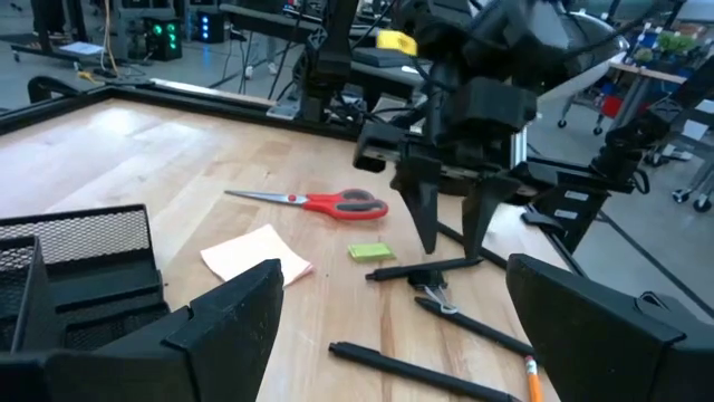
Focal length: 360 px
Prompt: The red-handled scissors at (353,204): still ahead of the fingertips after they advance 41cm in the direction they face? (Y/N)
Response: N

Prompt: Looking at the wrist feed, should the fingers be moved up or down to point at the orange pencil at (531,367)?
Response: Camera frame says down.

Prompt: left or right of the gripper, the orange pencil at (531,367)?
Response: Confirmed: right.

Prompt: On which side, left or right, of the fingers is the red-handled scissors at (353,204)?
Response: left

Prompt: Need the left-right offset of the organizer at (100,236) wrt the fingertips.
Response: Around 21.5cm to the left.

